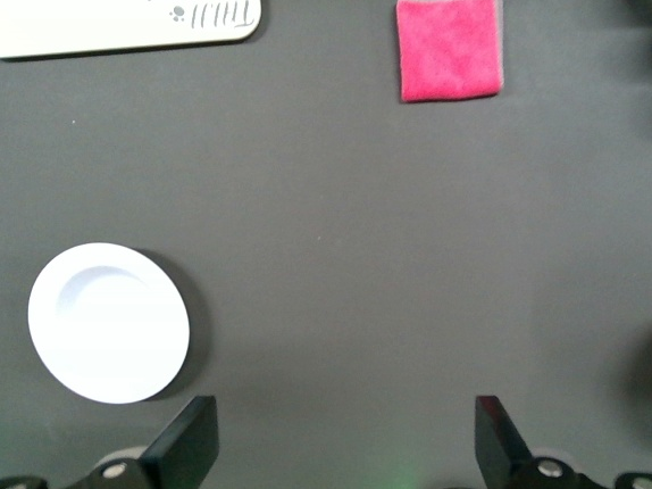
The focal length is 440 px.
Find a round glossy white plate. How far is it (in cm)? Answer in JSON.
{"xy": [107, 314], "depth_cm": 60.2}
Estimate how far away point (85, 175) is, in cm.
58.4
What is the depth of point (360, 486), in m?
0.627
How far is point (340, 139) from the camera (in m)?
0.555
